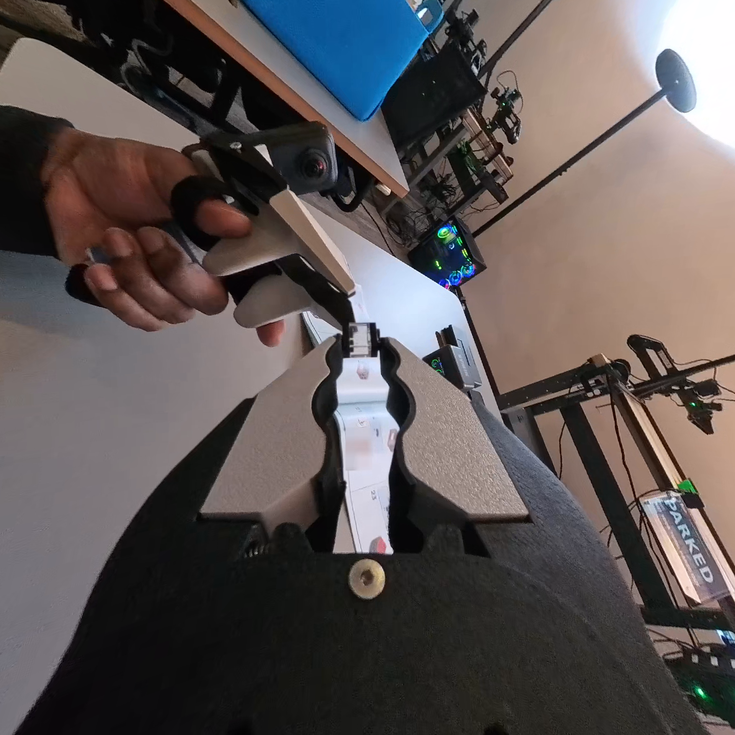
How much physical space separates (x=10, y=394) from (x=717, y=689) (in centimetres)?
163.1

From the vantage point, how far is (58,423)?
0.189 meters

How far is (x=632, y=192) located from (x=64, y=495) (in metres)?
3.283

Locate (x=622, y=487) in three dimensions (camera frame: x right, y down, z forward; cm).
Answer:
(165.1, 78.0, 199.9)

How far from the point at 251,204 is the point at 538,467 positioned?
0.179 meters

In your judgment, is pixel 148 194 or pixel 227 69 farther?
pixel 227 69

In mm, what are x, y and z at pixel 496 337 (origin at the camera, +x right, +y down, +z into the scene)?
(1197, -282, 2857)

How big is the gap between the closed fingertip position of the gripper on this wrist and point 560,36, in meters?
4.389

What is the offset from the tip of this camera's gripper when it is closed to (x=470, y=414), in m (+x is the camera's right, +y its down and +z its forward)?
(0.032, 0.029, -0.062)

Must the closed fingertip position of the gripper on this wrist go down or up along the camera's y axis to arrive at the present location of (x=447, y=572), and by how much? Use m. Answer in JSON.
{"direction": "down", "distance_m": 0.049}

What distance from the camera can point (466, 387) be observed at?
18.56 inches

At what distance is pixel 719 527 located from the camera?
5.715 ft

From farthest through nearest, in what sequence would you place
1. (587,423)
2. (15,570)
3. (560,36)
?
(560,36)
(587,423)
(15,570)

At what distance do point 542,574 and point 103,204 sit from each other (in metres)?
0.251

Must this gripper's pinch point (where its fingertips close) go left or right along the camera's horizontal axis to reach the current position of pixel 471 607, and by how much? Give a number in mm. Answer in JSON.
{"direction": "right", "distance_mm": 17}

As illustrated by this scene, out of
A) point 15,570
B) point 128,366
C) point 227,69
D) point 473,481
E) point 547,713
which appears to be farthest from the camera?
point 227,69

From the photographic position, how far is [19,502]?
0.544 ft

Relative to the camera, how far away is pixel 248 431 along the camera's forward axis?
8.3 cm

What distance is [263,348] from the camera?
0.315 metres

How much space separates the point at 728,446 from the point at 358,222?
271.2 centimetres

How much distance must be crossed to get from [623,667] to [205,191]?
210 millimetres

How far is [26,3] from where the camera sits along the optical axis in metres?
1.167

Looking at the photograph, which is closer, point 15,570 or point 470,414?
point 470,414

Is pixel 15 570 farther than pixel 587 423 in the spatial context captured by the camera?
No

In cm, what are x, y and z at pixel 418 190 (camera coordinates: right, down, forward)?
(44.1, -151.3, 264.0)

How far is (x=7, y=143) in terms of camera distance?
156mm

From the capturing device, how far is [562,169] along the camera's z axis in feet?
7.813
